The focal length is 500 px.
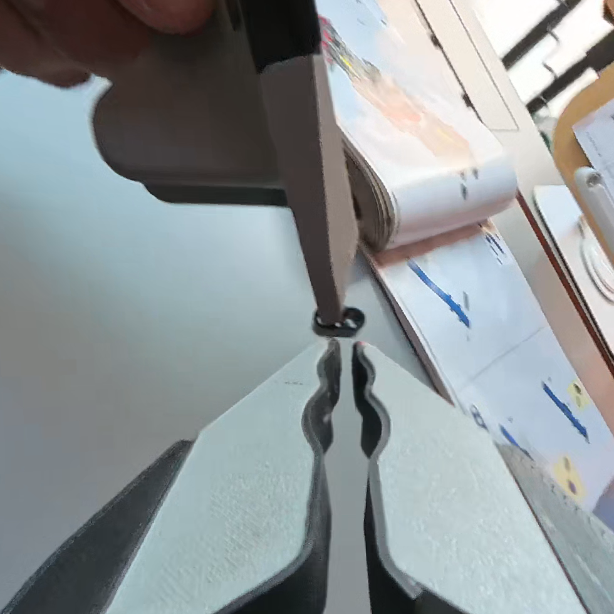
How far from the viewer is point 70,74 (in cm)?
16.8

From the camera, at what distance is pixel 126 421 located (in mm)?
194

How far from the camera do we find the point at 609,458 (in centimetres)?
40.3

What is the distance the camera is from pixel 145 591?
0.064 m

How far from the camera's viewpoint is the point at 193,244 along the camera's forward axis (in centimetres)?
25.7

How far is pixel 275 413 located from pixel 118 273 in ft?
0.481

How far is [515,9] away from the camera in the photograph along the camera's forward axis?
316.2cm

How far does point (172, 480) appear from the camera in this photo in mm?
85

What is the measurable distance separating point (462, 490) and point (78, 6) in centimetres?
14.6

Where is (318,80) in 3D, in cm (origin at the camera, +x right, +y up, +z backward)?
(0.4, 4.8, -12.3)

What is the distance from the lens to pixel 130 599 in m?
0.063

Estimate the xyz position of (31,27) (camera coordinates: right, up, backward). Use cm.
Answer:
(-6.9, 6.8, -15.0)

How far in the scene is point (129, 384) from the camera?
203 mm

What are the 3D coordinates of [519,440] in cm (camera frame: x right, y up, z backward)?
(15.3, -9.8, -33.8)
